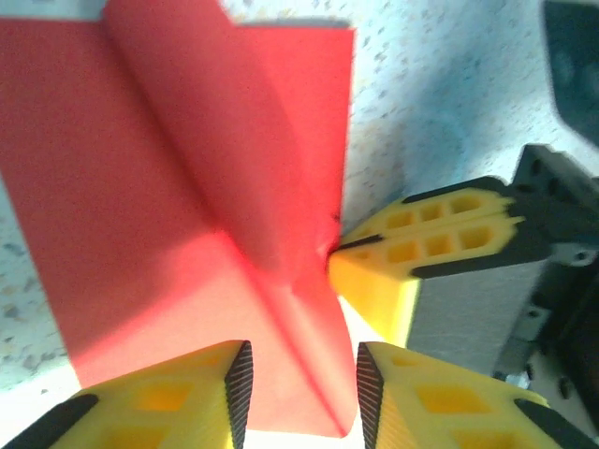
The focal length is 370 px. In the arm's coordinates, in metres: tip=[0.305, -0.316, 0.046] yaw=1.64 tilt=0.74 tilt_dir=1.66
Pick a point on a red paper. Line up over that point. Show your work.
Red paper: pixel (180, 240)
Going straight down, the gripper lands at: (230, 295)
Error right in the picture: about -0.013 m
Error up in the picture: about 0.025 m
Picture right, in the arm's axes = (cos(yaw), sin(yaw)) = (cos(1.64), sin(1.64)) = (-0.069, 0.998)
Picture up, in the arm's axes = (-sin(yaw), cos(yaw)) = (-0.998, -0.069)
Move = error right * picture right + error up * picture up = -0.013 * (-0.069, 0.998) + 0.025 * (-0.998, -0.069) = (-0.024, -0.015) m
Target = tip + move = (0.305, -0.316) + (-0.024, -0.015) = (0.281, -0.331) m
Length of the move = sqrt((-0.024)^2 + (-0.015)^2) = 0.028 m
Lined up already (within 0.02 m)? 0.028 >= 0.02, so no
